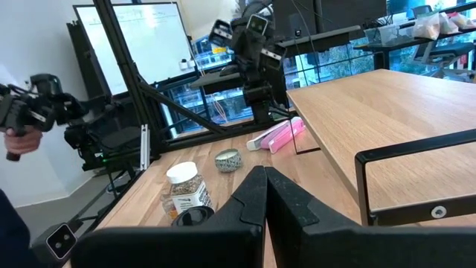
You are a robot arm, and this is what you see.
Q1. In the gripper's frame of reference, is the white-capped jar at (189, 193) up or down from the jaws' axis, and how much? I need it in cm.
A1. down by 14.5

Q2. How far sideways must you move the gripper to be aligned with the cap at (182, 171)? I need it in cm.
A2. left by 9.8

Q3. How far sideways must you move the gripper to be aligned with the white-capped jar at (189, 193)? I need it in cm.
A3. left by 8.8

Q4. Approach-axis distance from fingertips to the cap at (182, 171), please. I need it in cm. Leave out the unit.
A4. 21.5

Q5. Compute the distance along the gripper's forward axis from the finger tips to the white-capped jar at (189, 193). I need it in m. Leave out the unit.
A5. 0.201

